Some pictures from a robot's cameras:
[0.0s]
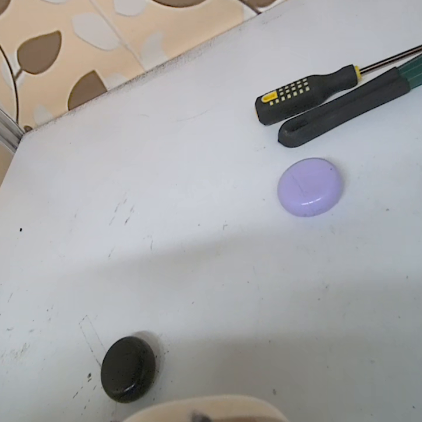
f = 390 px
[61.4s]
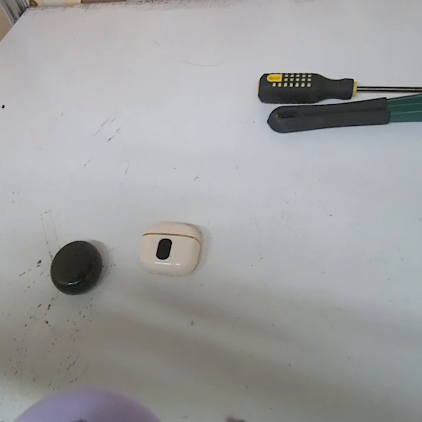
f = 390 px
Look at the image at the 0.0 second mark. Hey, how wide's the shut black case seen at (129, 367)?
About 0.047 m
